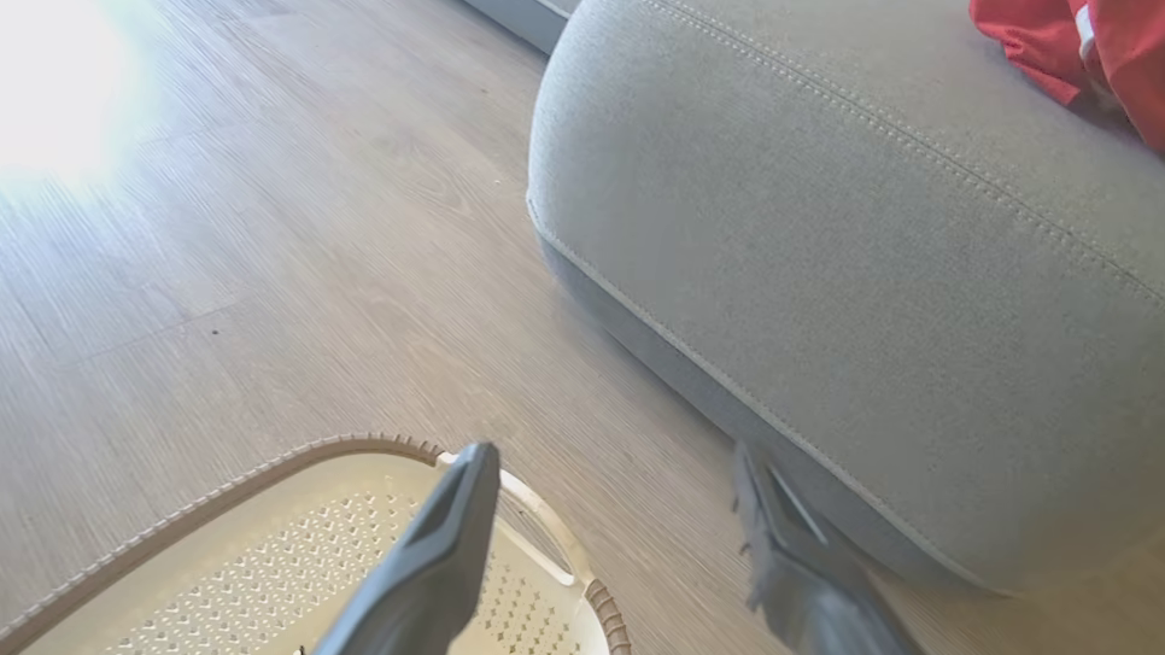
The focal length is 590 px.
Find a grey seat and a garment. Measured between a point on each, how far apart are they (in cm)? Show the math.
Grey seat: at (960, 298), depth ~ 35.0 cm
Garment: at (1100, 33), depth ~ 32.0 cm
Gap across the image ~ 16.2 cm
Depth gap = 35.0 - 32.0 = 3.0 cm
Straight-line distance = sqrt(gap across the image**2 + depth gap**2) = sqrt(16.2**2 + 3.0**2) = 16.5 cm
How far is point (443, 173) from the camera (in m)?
0.783
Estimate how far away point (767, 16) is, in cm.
40.2
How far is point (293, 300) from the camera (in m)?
0.585
